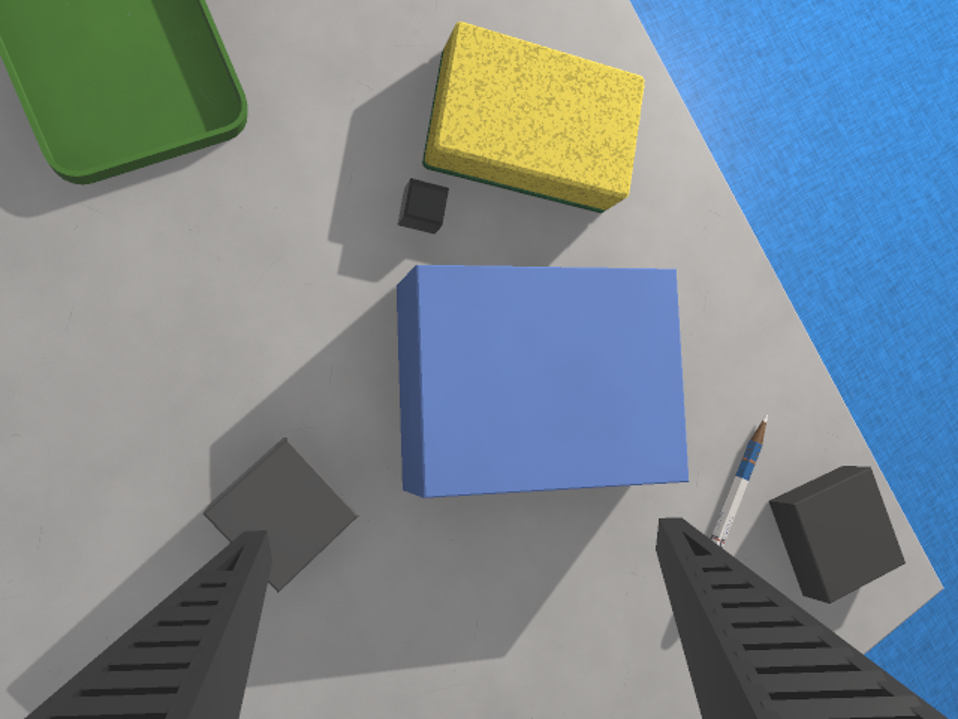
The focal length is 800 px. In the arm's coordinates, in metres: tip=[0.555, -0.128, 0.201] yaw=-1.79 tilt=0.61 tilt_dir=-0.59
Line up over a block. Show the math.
Block: at (283, 510)
Where the gripper would land if it went straight down: (335, 475)
Offset right in the picture ≈ -0.029 m
Offset up in the picture ≈ -0.013 m
Picture right, in the arm's axes = (cos(yaw), sin(yaw)) = (cos(-1.79), sin(-1.79)) = (-0.217, -0.976)
Picture up, in the arm's axes = (-sin(yaw), cos(yaw)) = (0.976, -0.217)
Move = offset right × picture right + offset up × picture up = -0.029 × (-0.217, -0.976) + (-0.013) × (0.976, -0.217) = (-0.006, 0.031) m
Goal = tip + move = (0.555, -0.128) + (-0.006, 0.031) = (0.549, -0.097) m
Length of the move = √((-0.006)² + 0.031²) = 0.032 m
Lined up to begin with (within 0.02 m)? 0.032 ≥ 0.02, so no
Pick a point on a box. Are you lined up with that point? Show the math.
Box: at (539, 379)
Where the gripper would land if it went straight down: (335, 475)
Offset right in the picture ≈ 0.095 m
Offset up in the picture ≈ 0.046 m
Picture right, in the arm's axes = (cos(yaw), sin(yaw)) = (cos(-1.79), sin(-1.79)) = (-0.217, -0.976)
Picture up, in the arm's axes = (-sin(yaw), cos(yaw)) = (0.976, -0.217)
Move = offset right × picture right + offset up × picture up = 0.095 × (-0.217, -0.976) + 0.046 × (0.976, -0.217) = (0.024, -0.103) m
Goal = tip + move = (0.555, -0.128) + (0.024, -0.103) = (0.579, -0.231) m
Length of the move = √(0.024² + (-0.103)²) = 0.106 m
Lined up (within 0.02 m)? 0.106 ≥ 0.02, so no
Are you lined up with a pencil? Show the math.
Pencil: at (738, 486)
Where the gripper would land if it went straight down: (335, 475)
Offset right in the picture ≈ 0.236 m
Offset up in the picture ≈ -0.016 m
Picture right, in the arm's axes = (cos(yaw), sin(yaw)) = (cos(-1.79), sin(-1.79)) = (-0.217, -0.976)
Picture up, in the arm's axes = (-sin(yaw), cos(yaw)) = (0.976, -0.217)
Move = offset right × picture right + offset up × picture up = 0.236 × (-0.217, -0.976) + (-0.016) × (0.976, -0.217) = (-0.067, -0.227) m
Goal = tip + move = (0.555, -0.128) + (-0.067, -0.227) = (0.488, -0.355) m
Length of the move = √((-0.067)² + (-0.227)²) = 0.237 m
Lined up (within 0.02 m)? 0.237 ≥ 0.02, so no
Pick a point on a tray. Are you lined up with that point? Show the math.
Tray: at (117, 80)
Where the gripper would land if it went straight down: (335, 475)
Offset right in the picture ≈ -0.108 m
Offset up in the picture ≈ 0.205 m
Picture right, in the arm's axes = (cos(yaw), sin(yaw)) = (cos(-1.79), sin(-1.79)) = (-0.217, -0.976)
Picture up, in the arm's axes = (-sin(yaw), cos(yaw)) = (0.976, -0.217)
Move = offset right × picture right + offset up × picture up = -0.108 × (-0.217, -0.976) + 0.205 × (0.976, -0.217) = (0.224, 0.061) m
Goal = tip + move = (0.555, -0.128) + (0.224, 0.061) = (0.779, -0.067) m
Length of the move = √(0.224² + 0.061²) = 0.232 m
Lined up (within 0.02 m)? 0.232 ≥ 0.02, so no
